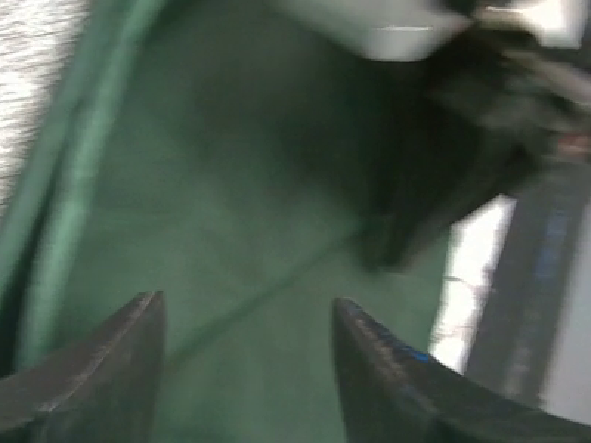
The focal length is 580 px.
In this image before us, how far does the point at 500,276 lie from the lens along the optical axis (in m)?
0.39

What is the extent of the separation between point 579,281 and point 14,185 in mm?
472

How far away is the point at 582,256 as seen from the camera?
0.51 m

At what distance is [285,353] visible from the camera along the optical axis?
0.24 meters

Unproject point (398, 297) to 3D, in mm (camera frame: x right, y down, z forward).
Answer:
(52, 39, 301)

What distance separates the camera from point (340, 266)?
26.9cm

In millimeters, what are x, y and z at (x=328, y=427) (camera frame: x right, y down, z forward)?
(15, 94, 262)

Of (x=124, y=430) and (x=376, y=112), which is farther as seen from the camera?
(x=376, y=112)

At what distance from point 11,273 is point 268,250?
0.10 meters

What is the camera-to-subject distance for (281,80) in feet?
0.80

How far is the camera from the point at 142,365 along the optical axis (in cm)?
11.9

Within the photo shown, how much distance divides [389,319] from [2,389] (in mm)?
233

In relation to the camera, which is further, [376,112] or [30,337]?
[376,112]

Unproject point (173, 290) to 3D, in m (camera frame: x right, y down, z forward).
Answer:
(-0.043, 0.024, 0.203)

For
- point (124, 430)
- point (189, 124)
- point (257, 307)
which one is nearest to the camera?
point (124, 430)

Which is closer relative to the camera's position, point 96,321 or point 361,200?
point 96,321

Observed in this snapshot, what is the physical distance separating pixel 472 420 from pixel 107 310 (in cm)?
13.9

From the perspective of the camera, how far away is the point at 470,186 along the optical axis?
21.6cm

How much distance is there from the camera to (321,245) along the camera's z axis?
0.26 metres

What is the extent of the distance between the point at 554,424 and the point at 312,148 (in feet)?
0.64

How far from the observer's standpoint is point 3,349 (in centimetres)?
15.9

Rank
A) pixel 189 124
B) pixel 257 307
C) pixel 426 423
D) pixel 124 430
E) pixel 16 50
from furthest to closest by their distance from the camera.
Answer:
pixel 257 307 → pixel 189 124 → pixel 16 50 → pixel 124 430 → pixel 426 423

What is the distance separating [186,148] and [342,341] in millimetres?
106
